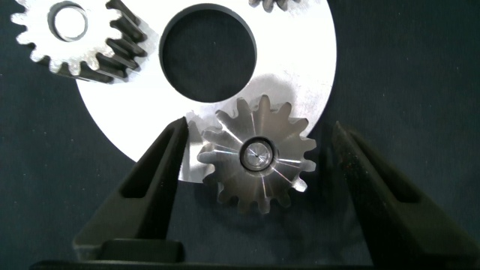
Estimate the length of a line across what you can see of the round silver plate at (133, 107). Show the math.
Real size ≈ 13.0 cm
Edges: (79, 91), (330, 91)
Size in the image = 330 - 79 = 251 px
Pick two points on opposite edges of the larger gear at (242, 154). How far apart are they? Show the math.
Real size ≈ 4.6 cm
Edges: (199, 154), (303, 154)
Size in the image = 303 - 199 = 104 px
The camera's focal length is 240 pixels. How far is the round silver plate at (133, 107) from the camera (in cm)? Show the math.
Depth = focal length * real size / size in the image = 240 * 13.0 / 251 = 12.4 cm
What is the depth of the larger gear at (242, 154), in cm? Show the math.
Depth = focal length * real size / size in the image = 240 * 4.6 / 104 = 10.6 cm
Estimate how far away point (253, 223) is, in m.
0.14
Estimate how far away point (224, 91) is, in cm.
13.3
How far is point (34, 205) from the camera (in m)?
0.13
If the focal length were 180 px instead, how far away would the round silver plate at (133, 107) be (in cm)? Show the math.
Depth = focal length * real size / size in the image = 180 * 13.0 / 251 = 9.3 cm
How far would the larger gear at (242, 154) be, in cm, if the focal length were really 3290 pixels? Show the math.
Depth = focal length * real size / size in the image = 3290 * 4.6 / 104 = 145.5 cm
